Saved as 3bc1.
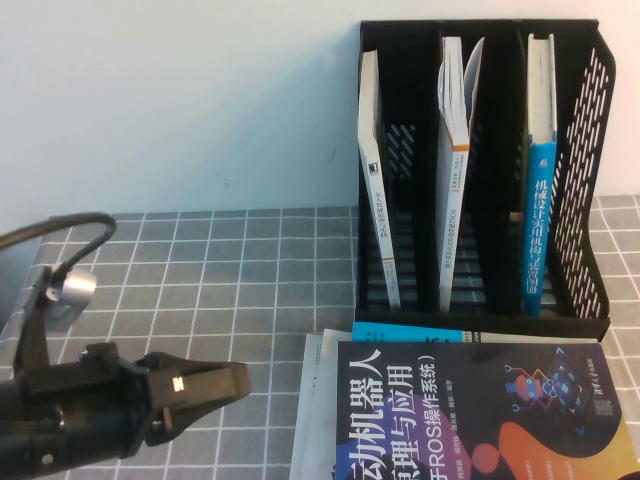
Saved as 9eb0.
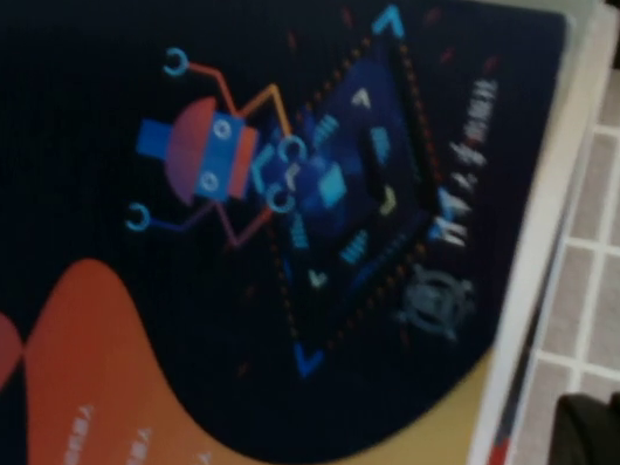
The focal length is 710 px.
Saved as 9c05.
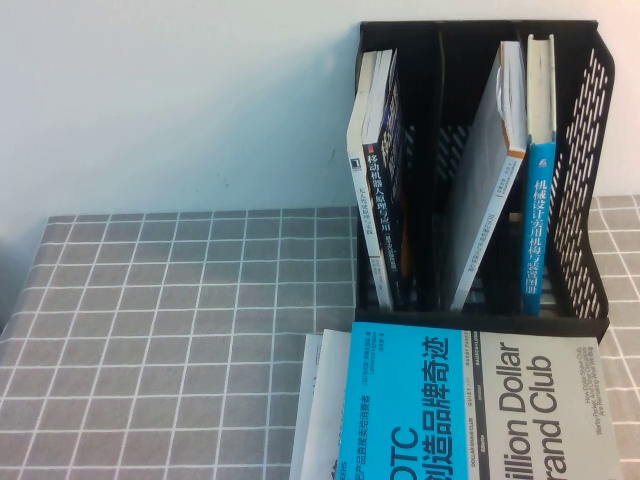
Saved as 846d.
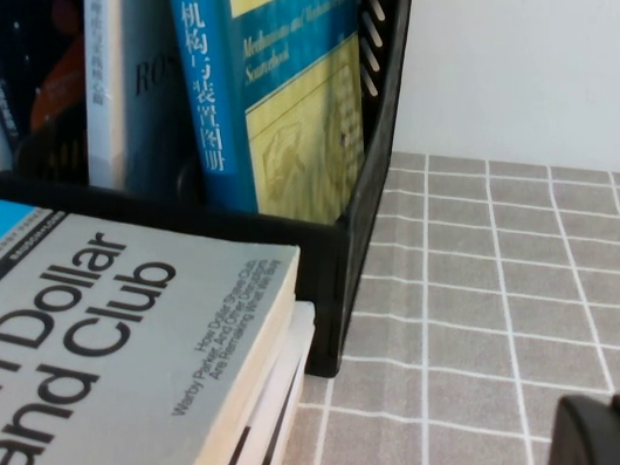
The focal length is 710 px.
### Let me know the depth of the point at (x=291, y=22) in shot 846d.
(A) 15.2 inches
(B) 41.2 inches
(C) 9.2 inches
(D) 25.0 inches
A

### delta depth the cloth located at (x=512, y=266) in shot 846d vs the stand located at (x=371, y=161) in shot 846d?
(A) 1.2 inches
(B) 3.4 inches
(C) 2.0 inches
B

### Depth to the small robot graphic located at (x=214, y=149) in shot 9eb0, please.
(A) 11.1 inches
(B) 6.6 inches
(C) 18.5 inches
B

